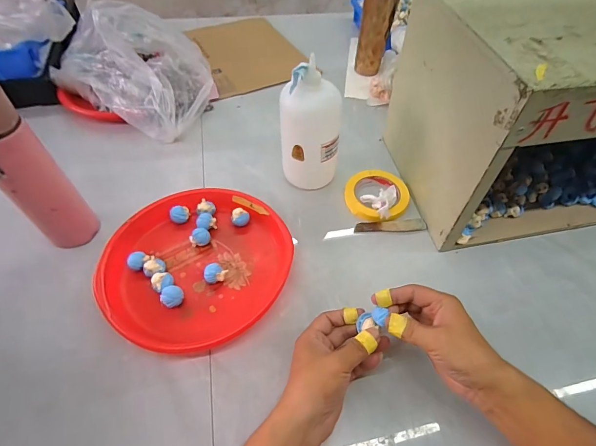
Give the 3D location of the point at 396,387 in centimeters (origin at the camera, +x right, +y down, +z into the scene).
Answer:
(12.2, 20.2, 41.4)

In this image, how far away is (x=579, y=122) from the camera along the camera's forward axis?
0.351 metres

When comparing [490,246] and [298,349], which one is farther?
[490,246]

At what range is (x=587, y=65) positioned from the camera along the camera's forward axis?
0.332m

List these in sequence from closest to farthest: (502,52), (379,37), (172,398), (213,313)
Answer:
(502,52)
(172,398)
(213,313)
(379,37)

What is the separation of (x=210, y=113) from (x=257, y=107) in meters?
0.098

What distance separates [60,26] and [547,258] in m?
0.997

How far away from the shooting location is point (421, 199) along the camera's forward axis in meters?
0.565

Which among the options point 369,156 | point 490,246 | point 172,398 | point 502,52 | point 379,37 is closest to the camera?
point 502,52

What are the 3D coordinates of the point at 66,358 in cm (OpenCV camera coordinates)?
(-27.7, 16.5, 44.4)

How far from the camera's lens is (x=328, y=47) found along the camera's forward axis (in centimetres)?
88.3

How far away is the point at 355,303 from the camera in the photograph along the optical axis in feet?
1.579

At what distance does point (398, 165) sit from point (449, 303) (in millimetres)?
332

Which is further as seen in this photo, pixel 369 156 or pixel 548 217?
pixel 369 156

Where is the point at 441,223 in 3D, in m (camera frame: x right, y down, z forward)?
(0.221, 0.002, 0.515)

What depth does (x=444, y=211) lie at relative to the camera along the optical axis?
49.5 cm

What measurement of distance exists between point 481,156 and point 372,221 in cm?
20.5

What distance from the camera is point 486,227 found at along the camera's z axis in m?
0.537

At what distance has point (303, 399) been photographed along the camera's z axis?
332mm

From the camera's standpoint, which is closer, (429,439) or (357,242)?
(429,439)

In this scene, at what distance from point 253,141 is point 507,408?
22.97 inches

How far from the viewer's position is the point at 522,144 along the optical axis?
36.1 centimetres

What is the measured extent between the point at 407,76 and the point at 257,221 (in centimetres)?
33.6
